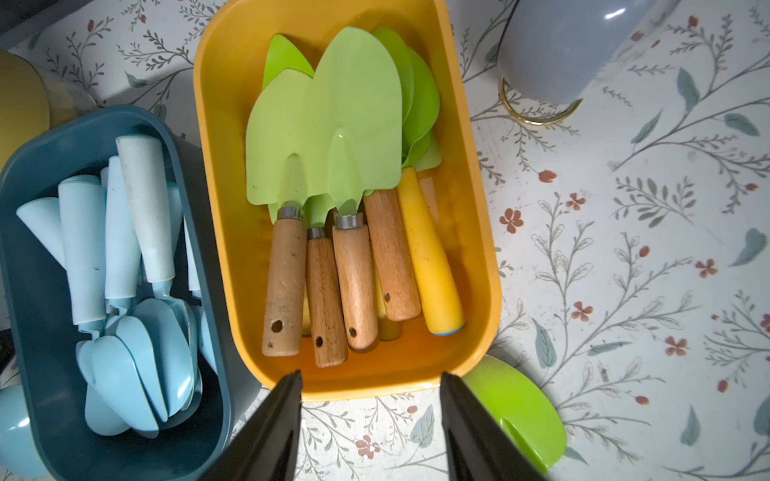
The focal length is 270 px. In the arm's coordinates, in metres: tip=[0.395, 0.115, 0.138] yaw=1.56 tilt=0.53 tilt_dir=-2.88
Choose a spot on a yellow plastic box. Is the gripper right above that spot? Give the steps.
Yellow plastic box: at (217, 124)
Where the gripper would land: (397, 319)
Gap right in the picture ~ -0.119 m
Gap up in the picture ~ 0.124 m
Picture right, in the arm's axes = (cos(yaw), sin(yaw)) = (cos(1.56), sin(1.56)) = (0.011, 1.000)
Picture up, in the arm's axes = (-sin(yaw), cos(yaw)) = (-1.000, 0.011)
Move = gap right * picture right + gap up * picture up = -0.119 * (0.011, 1.000) + 0.124 * (-1.000, 0.011) = (-0.125, -0.118) m
Goal = tip + move = (0.395, 0.115) + (-0.125, -0.118) = (0.270, -0.003) m
Length of the move = sqrt((-0.125)**2 + (-0.118)**2) = 0.172 m
Lined up (within 0.02 m)? 0.172 >= 0.02, so no
